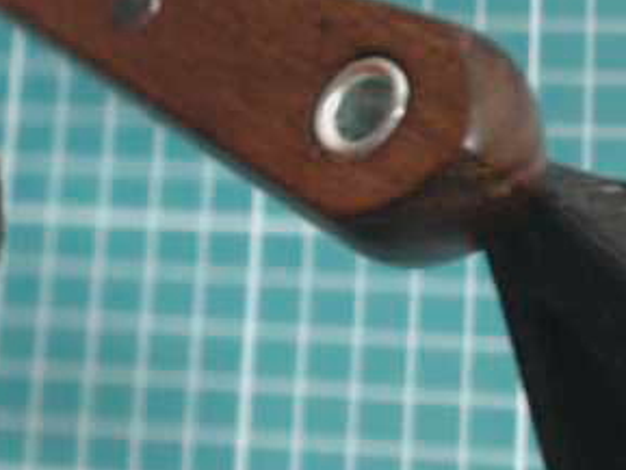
the depth at the spot at column 462, row 377 (inches)? 9.8 in
Tell me the distance from the viewpoint to the spot at column 96, row 310. (Unit: inches) 10.3 in
If you stretched a string from the spot at column 328, row 343 straight to the spot at column 462, row 377, how long would it be (inches)? 1.0 in
Guess how far the spot at column 622, row 42 is from the lens. (Unit: inches) 9.8 in
distance from camera to the spot at column 248, row 282 (inches)? 10.1 in
Camera-to-spot at column 328, row 343 range (inches)? 10.0 in
what is distance between the spot at column 614, row 163 and the spot at column 96, row 183
(Unit: inches) 3.8 in
How far does the spot at column 614, row 163 lie from the point of view of this shot (inches)? 9.7 in
